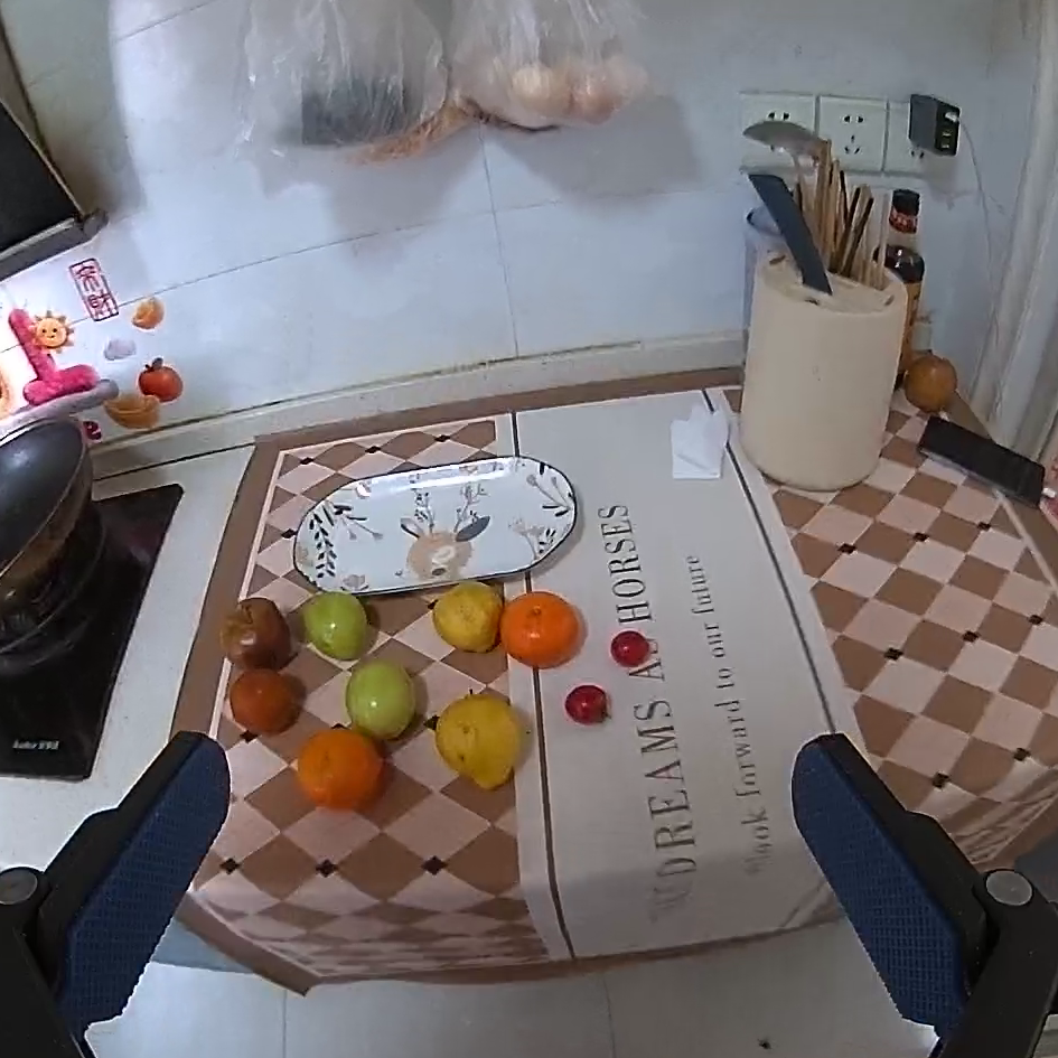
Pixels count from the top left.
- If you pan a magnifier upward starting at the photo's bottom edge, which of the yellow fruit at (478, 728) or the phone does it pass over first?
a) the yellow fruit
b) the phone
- a
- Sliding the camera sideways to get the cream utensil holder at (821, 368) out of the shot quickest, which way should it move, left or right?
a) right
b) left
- b
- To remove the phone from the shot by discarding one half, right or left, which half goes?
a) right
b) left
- a
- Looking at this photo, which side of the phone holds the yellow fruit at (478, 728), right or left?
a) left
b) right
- a
